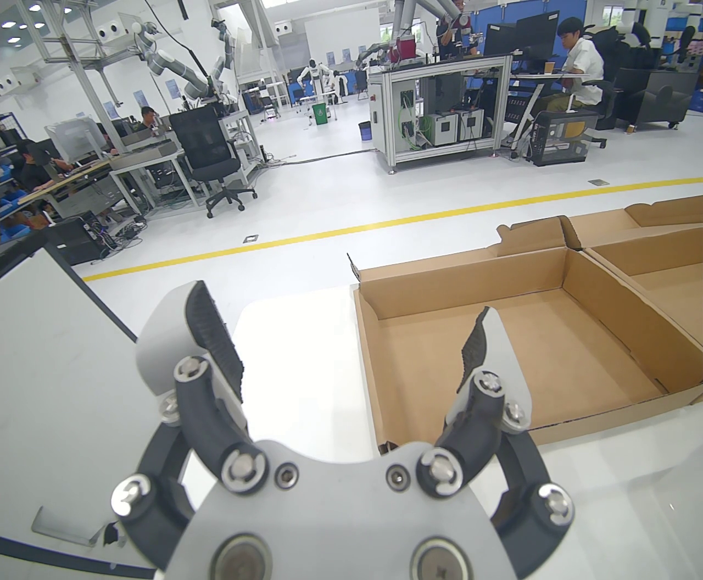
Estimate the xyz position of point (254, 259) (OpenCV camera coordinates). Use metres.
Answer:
(-0.675, -0.266, 2.022)

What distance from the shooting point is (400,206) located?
7.455 feet

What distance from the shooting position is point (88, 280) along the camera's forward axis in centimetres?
226.7

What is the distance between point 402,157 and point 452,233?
1.438m

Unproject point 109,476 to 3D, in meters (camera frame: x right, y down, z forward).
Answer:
(-0.377, 0.296, 0.391)

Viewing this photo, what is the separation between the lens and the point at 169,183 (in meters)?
3.548

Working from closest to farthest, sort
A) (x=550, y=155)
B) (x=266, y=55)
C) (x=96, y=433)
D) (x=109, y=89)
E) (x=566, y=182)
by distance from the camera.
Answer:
(x=96, y=433) < (x=566, y=182) < (x=550, y=155) < (x=109, y=89) < (x=266, y=55)

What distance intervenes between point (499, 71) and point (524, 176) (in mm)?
1082

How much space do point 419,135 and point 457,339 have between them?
3.116 metres

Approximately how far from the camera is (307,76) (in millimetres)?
5815

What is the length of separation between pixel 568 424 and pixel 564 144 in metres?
3.345

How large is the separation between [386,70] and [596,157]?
2.247 meters

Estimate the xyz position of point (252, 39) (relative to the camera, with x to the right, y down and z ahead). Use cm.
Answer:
(-178.0, -503.1, 488.0)

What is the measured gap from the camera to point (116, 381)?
1.540 ft

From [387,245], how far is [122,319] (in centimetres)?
190.7

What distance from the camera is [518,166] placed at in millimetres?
2506

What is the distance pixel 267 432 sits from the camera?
309 millimetres

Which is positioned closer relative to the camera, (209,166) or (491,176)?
(491,176)

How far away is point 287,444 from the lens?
294 millimetres

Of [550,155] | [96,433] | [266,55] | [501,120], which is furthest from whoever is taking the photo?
[266,55]

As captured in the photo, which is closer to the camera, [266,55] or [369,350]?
[369,350]

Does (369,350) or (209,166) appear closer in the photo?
(369,350)

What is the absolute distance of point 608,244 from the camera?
35.2 cm
